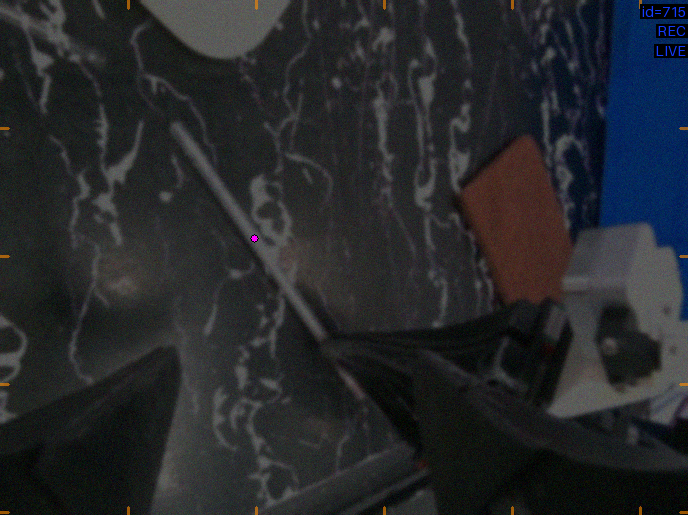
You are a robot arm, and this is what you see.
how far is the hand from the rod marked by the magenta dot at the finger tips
142 mm
